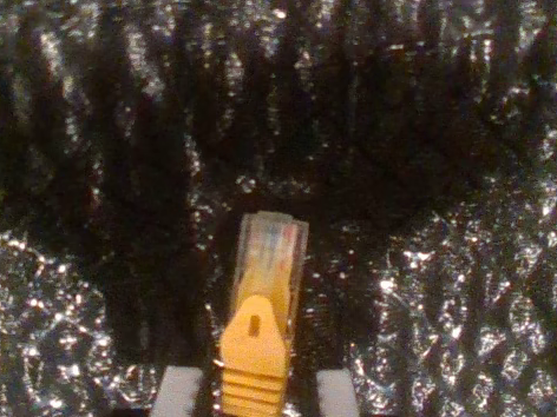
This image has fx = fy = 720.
Say how far the black bubble-textured mat at [18, 186] is from the point at [209, 80]. Answer in metres. Leave out the unit.
0.038
Report the depth value at the black bubble-textured mat at [18, 186]. Answer in metres. Leave out the unit.
0.123
What's the distance between the point at [450, 186] and the point at [44, 118]? Answer in metres. Leave out the unit.
0.071
Please estimate how far the point at [519, 117] lies from the point at [80, 376]. Answer in metres. Leave out the unit.
0.095
Let me check the distance from the point at [263, 280] to the point at [30, 328]. Answer in metres. Leave out the unit.
0.047
Depth estimate for the point at [450, 186], please. Answer in metres. Leave out the unit.
0.130
Along the optical axis, what's the offset from the point at [209, 80] to the point at [80, 376]? Answer in metres. Leave out the unit.
0.020
What distance is the point at [519, 117] from the camera at? Answer in metres. Leave out the unit.
0.126
